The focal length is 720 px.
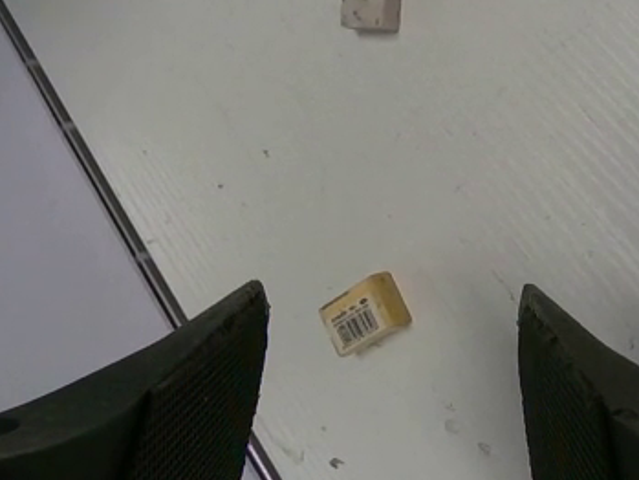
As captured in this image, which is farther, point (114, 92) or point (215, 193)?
point (114, 92)

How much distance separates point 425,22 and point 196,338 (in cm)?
18.4

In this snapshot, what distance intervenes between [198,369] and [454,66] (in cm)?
18.2

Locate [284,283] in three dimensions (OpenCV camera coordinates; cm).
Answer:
(-1.5, 1.9, 32.7)

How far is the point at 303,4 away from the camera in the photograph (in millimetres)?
302

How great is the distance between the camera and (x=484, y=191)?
0.25 meters

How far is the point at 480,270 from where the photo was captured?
258mm

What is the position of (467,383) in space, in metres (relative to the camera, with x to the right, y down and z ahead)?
(0.056, 0.054, 0.267)

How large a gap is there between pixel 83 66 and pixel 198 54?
9.8 centimetres

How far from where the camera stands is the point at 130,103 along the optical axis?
1.276ft

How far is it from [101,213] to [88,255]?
0.03 meters

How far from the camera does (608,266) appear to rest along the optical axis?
22.4 centimetres

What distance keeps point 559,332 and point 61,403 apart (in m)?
0.07

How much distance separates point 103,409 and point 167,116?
0.30 m

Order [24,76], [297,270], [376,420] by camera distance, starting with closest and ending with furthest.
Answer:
[376,420] → [297,270] → [24,76]

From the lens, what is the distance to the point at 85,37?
412mm

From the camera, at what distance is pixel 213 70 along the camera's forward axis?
0.34 metres

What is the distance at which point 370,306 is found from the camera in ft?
0.91

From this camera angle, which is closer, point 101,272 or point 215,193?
point 215,193

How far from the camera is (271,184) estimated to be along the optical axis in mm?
325

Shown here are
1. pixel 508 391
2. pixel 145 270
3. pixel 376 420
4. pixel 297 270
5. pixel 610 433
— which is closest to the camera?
pixel 610 433

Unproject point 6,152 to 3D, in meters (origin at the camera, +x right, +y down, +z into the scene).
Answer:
(-0.195, -0.055, 0.480)

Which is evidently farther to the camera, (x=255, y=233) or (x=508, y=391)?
(x=255, y=233)
